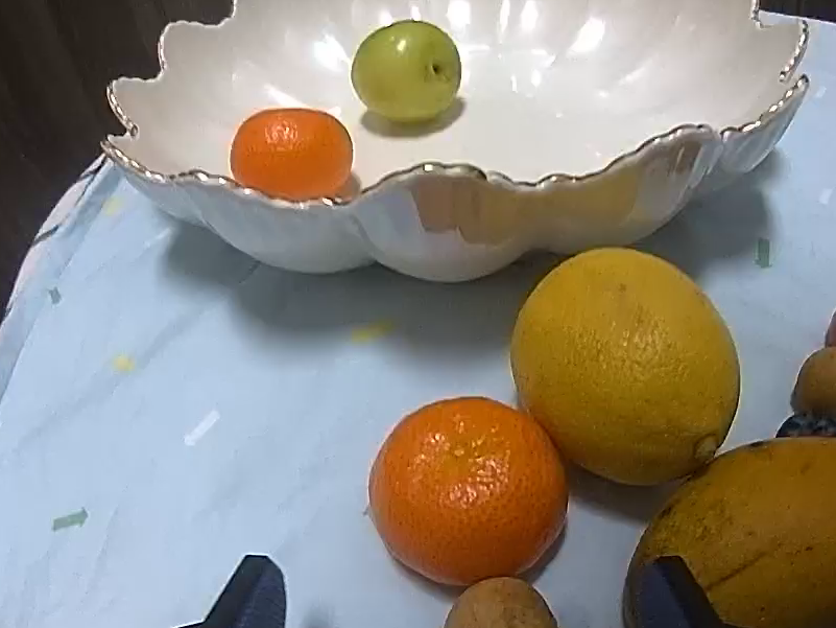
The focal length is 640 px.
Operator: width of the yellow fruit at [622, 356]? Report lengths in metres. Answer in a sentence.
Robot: Measured across, the yellow fruit at [622, 356] comes to 0.049 m.
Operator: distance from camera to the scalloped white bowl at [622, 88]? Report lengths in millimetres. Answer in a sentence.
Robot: The scalloped white bowl at [622, 88] lies at roughly 282 mm from the camera.
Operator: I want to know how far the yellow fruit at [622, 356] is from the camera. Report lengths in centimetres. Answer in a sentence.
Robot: The camera sees the yellow fruit at [622, 356] at a depth of 13.4 cm.
